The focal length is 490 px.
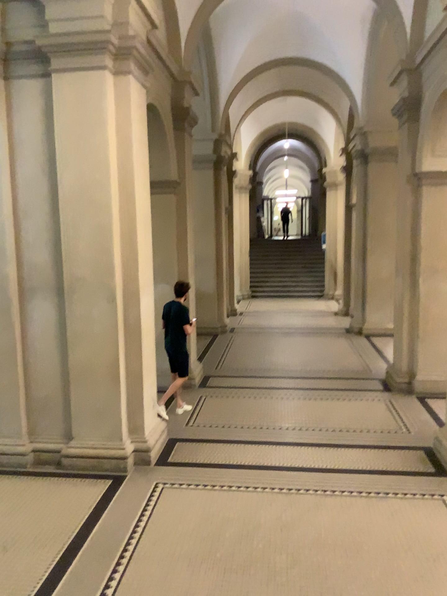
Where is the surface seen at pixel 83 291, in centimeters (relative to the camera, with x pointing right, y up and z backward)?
(-139, 5, -488)

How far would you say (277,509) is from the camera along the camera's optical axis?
4293mm

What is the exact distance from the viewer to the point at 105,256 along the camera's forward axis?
4887mm

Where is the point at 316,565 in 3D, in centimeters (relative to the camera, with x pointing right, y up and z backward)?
(66, -193, -355)

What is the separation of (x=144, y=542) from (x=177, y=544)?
0.26 meters

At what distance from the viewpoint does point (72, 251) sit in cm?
484

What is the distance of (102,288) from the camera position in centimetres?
491

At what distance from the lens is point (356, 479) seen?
4.81m

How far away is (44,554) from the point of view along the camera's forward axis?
3.72 meters

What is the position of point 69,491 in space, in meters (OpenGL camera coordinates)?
(-1.46, -1.84, -4.65)

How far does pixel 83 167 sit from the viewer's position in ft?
15.9

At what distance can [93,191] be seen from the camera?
484 cm

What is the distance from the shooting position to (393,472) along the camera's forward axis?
4938mm

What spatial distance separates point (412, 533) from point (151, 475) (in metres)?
2.42
